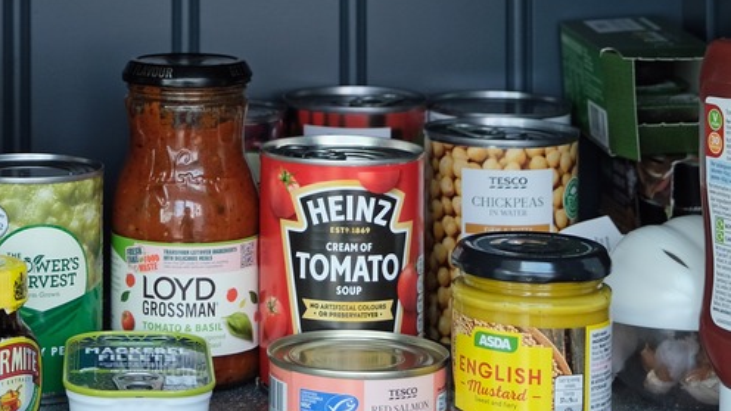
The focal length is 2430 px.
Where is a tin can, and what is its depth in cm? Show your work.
Location: (42, 239)
Endpoints: (12, 153), (62, 398)
Apparent size = √((62 - 12)² + (398 - 153)²) = 250 px
Actual size ≈ 12.5 cm
Depth = focal length · actual size / apparent size = 2430 · 12.5 / 250 = 121.5 cm
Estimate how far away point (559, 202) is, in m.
1.27
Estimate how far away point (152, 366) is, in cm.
117.7
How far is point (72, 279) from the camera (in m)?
1.22
